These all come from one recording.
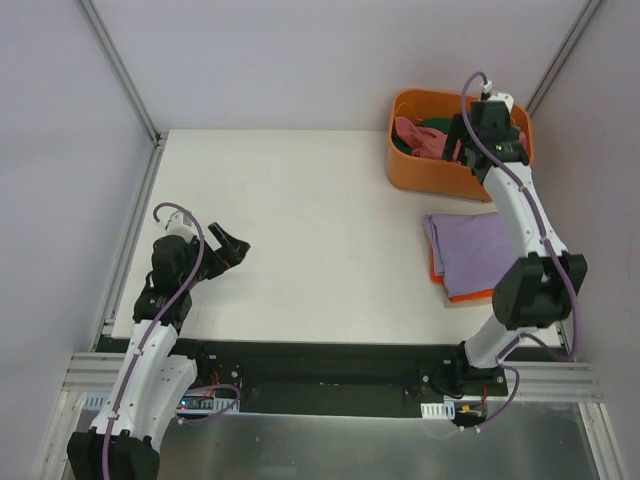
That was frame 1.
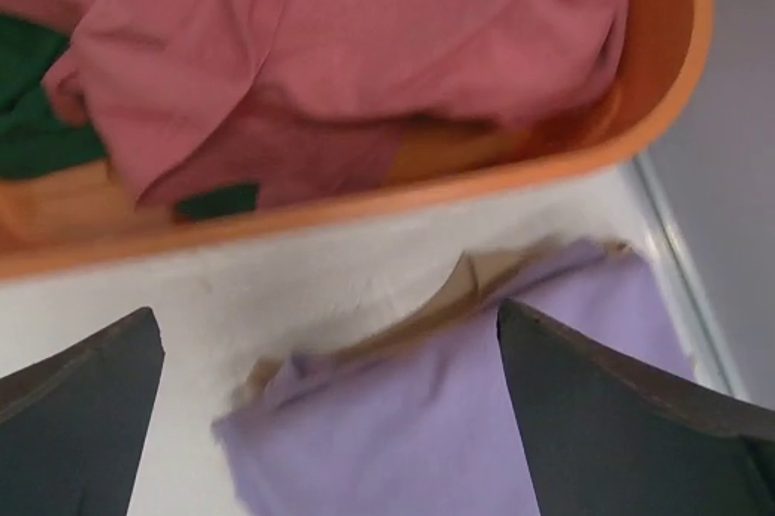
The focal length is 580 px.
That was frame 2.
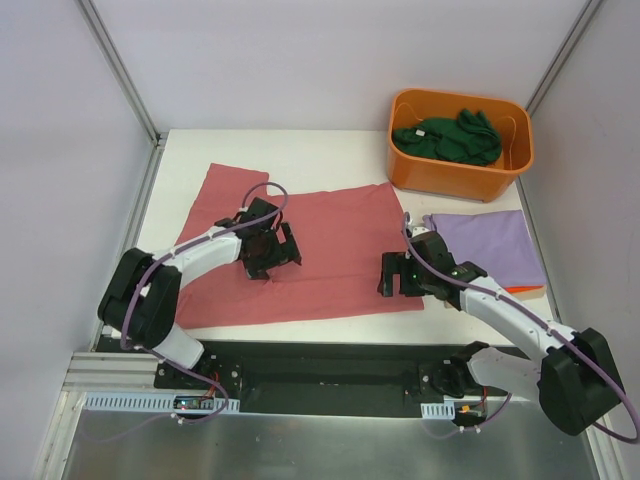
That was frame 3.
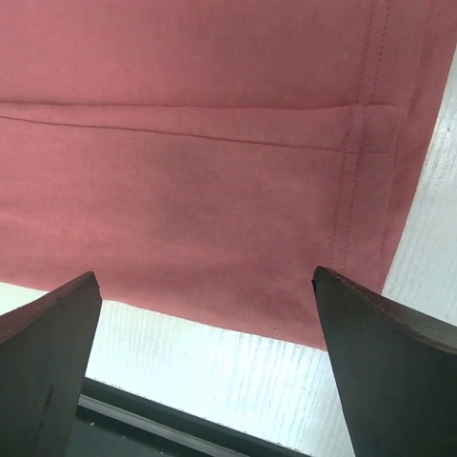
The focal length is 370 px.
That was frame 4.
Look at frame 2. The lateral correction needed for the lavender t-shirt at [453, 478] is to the right.
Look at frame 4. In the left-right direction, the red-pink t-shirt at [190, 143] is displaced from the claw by 9 mm to the left.
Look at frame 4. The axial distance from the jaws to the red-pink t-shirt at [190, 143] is 65 mm.
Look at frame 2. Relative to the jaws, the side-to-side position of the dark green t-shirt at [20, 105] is 179 mm to the left.
